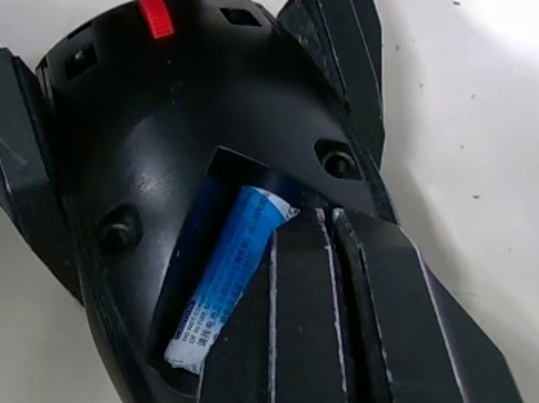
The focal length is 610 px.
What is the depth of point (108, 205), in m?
0.103
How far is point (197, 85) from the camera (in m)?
0.113
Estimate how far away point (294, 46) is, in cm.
12.7
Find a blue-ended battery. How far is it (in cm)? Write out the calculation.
Location: (259, 211)
Edges: (171, 363), (272, 194)
Size in the image = √((272 − 171)² + (363 − 194)²) = 197 px
Physical size ≈ 3.1 cm
Depth = focal length × physical size / size in the image = 610 × 3.1 / 197 = 9.6 cm
